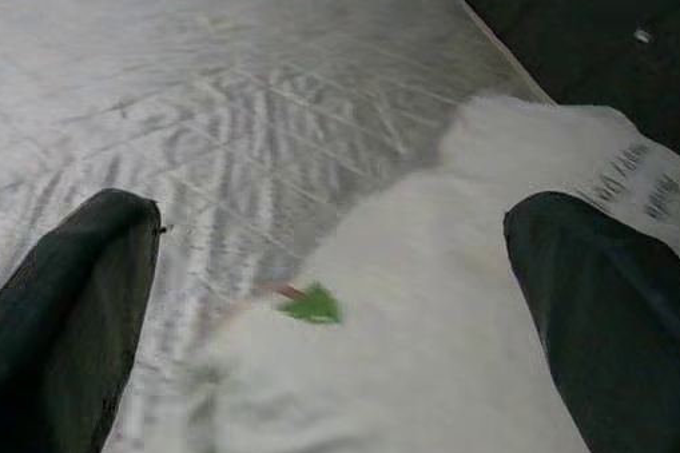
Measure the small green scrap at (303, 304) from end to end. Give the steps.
Actual size ≈ 4.2 cm
Edge pixels: (282, 304), (338, 304)
Apparent size = 338 − 282 = 56 px
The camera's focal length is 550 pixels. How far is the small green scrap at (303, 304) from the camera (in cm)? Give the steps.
Depth = focal length × actual size / apparent size = 550 × 4.2 / 56 = 41.2 cm
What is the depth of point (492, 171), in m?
0.499
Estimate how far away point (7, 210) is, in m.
0.658
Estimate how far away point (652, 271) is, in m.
0.071
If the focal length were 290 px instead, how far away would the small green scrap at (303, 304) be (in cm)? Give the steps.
Depth = focal length × actual size / apparent size = 290 × 4.2 / 56 = 21.8 cm
